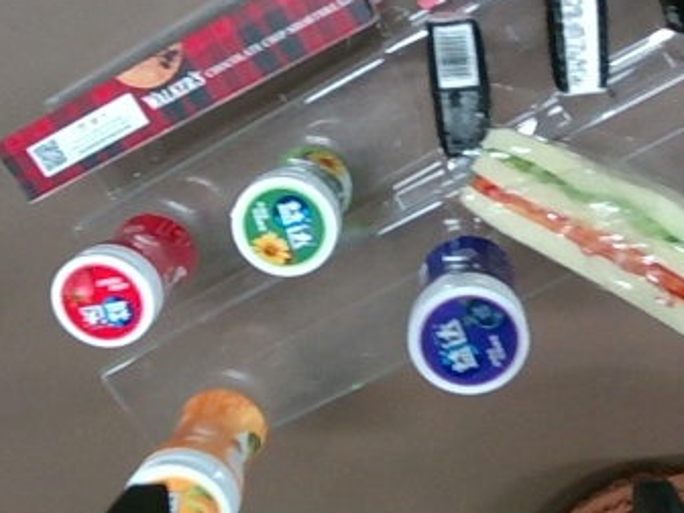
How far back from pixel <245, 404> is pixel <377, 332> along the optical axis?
14.5 cm
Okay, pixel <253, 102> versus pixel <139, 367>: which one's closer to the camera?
pixel <253, 102>
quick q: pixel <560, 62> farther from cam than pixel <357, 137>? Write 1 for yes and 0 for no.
0
